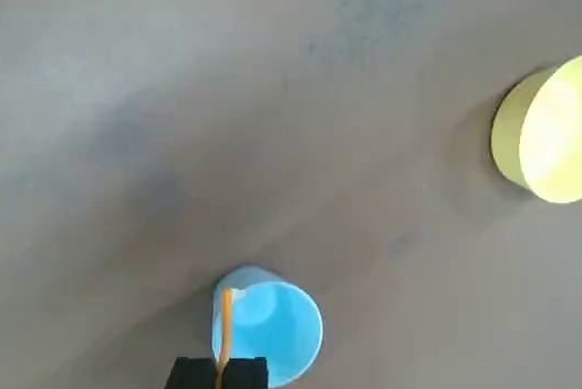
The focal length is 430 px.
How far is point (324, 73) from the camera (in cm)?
32.7
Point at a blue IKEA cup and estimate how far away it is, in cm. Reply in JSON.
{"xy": [268, 325], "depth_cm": 36.5}
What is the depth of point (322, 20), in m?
0.314
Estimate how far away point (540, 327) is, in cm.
47.0
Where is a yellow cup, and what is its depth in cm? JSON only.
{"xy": [550, 129], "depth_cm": 39.1}
